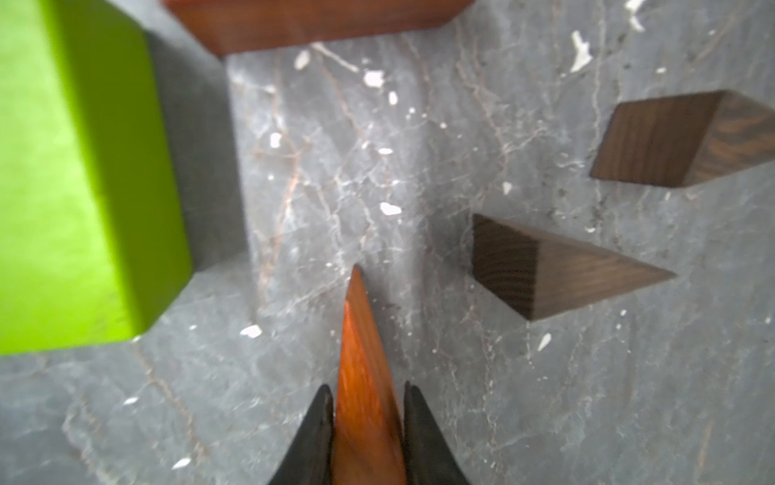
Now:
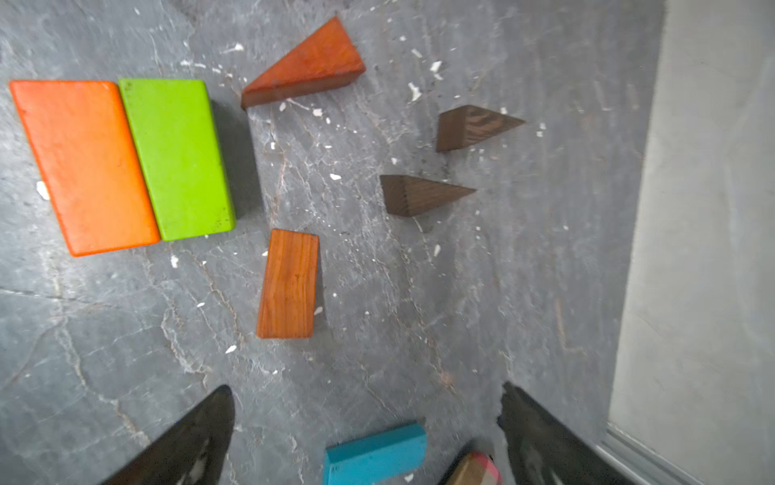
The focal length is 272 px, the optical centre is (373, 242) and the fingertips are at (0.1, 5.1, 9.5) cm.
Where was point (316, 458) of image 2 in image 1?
out of view
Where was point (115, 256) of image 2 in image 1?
out of view
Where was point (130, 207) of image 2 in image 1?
out of view
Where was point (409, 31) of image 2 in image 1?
out of view
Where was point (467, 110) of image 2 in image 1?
[720, 106]
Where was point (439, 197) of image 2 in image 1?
[600, 286]
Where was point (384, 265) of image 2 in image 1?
[450, 359]
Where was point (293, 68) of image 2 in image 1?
out of view
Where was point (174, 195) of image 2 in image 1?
out of view
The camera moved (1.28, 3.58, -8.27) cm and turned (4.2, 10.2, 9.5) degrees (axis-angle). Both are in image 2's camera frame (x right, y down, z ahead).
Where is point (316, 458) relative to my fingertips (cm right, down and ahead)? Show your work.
Same point in image 1: out of view, so can't triangulate
Estimated depth ~ 20.9 cm
Right of the camera ~ -4.4 cm
Down from the camera ~ 15.5 cm
From the fingertips = (right, down, depth) - fingertips = (-4.4, 15.5, 20.9) - (0.1, 5.1, 9.5) = (-4.5, 10.4, 11.4) cm
If I closed now, would that point be between the fingertips? no
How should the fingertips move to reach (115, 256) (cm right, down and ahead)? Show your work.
Same point in image 1: out of view, so can't triangulate
Estimated depth ~ 13.2 cm
Right of the camera = (x - centre x) * depth / focal length = (115 - 373) * 13.2 / 272 = -12.5 cm
Down from the camera = (y - centre y) * depth / focal length = (256 - 242) * 13.2 / 272 = 0.7 cm
From the fingertips = (right, down, depth) - fingertips = (-12.5, 0.7, 13.2) - (0.1, 5.1, 9.5) = (-12.6, -4.4, 3.7) cm
If I closed now, would that point be between the fingertips? no
